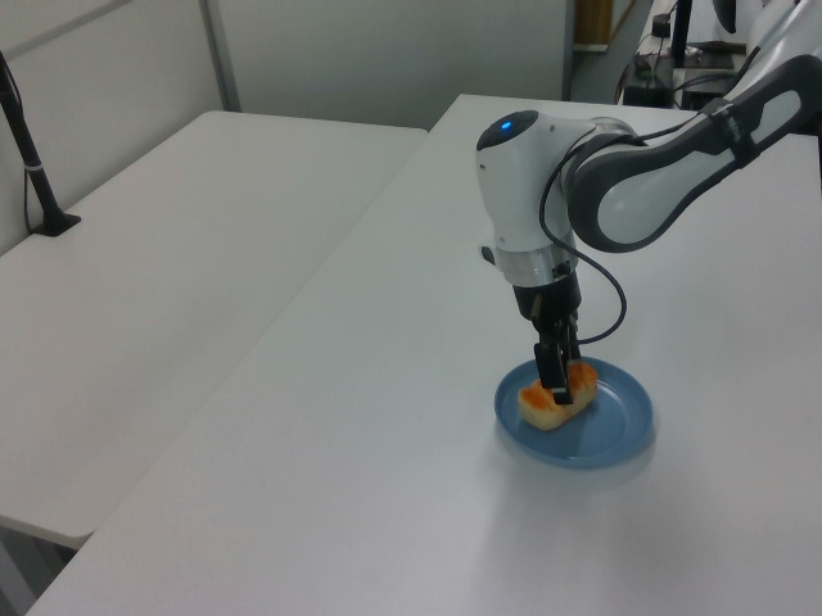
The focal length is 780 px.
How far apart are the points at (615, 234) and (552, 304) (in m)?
0.17
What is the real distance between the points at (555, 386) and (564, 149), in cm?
27.2
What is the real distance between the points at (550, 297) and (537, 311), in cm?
2.5
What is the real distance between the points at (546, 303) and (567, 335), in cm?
6.0
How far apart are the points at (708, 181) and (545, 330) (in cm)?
25.8
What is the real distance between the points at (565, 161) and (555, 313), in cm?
17.8
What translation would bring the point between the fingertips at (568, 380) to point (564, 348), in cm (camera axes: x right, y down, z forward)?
-1.8, -4.4, -6.7
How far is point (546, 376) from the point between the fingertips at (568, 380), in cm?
8.6
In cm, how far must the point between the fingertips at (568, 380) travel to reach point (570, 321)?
8.7
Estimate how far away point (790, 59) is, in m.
0.70
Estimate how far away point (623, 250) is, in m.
0.77
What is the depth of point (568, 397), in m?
0.94
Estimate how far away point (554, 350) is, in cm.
88.1
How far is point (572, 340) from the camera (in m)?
1.00
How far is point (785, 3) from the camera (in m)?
0.74
